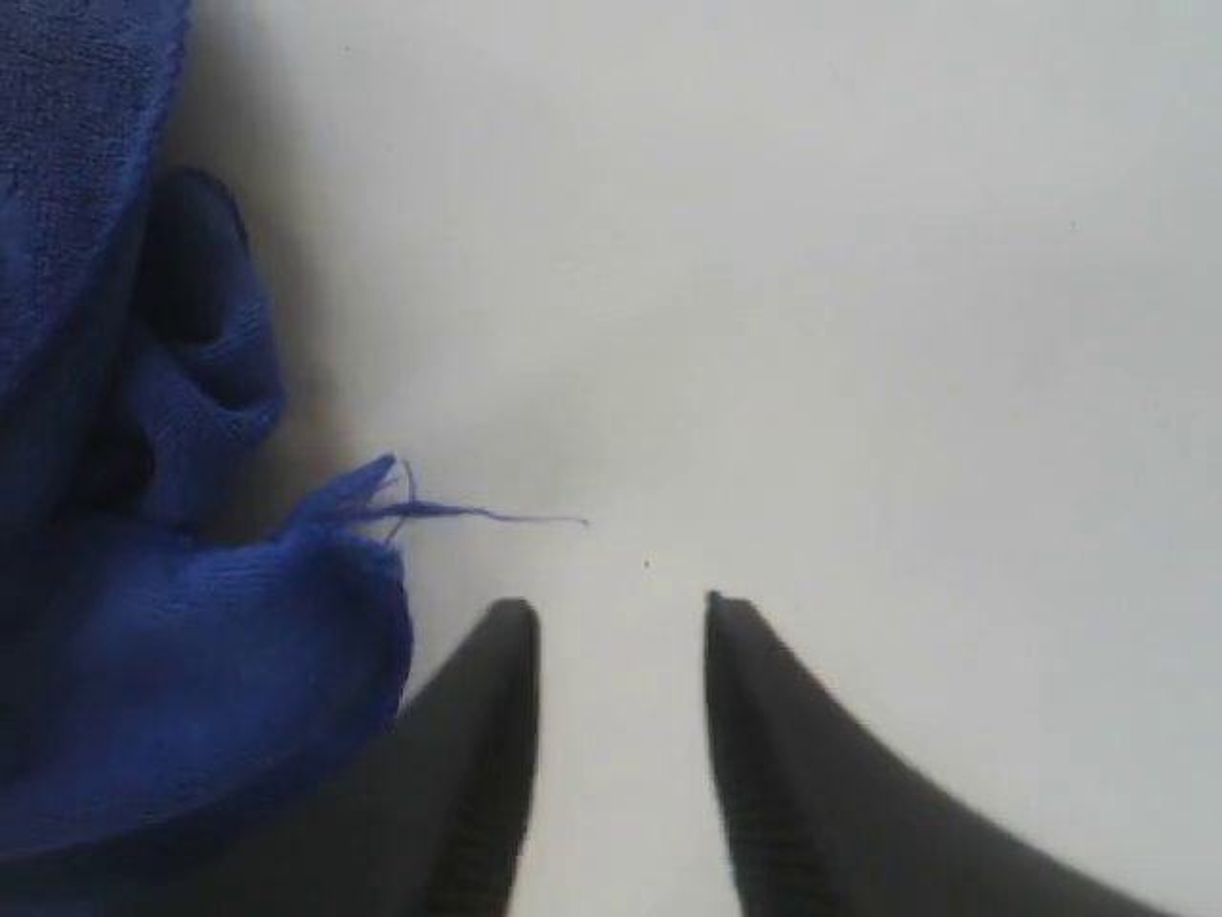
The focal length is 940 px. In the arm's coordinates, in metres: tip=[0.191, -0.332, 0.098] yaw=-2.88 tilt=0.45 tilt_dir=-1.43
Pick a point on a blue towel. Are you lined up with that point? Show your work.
Blue towel: at (155, 325)
Going straight down, the gripper lands at: (596, 605)
Error right in the image ≈ -0.078 m
Error up in the image ≈ 0.051 m
Image right, in the arm's axes = (cos(yaw), sin(yaw)) = (cos(-2.88), sin(-2.88)) = (-0.966, -0.259)
Image up, in the arm's axes = (-sin(yaw), cos(yaw)) = (0.259, -0.966)
Move = error right × image right + error up × image up = -0.078 × (-0.966, -0.259) + 0.051 × (0.259, -0.966) = (0.089, -0.029) m
Target = tip + move = (0.191, -0.332) + (0.089, -0.029) = (0.280, -0.361) m
Distance to move = √(0.089² + (-0.029)²) = 0.094 m
Lined up (within 0.02 m)? 0.094 ≥ 0.02, so no
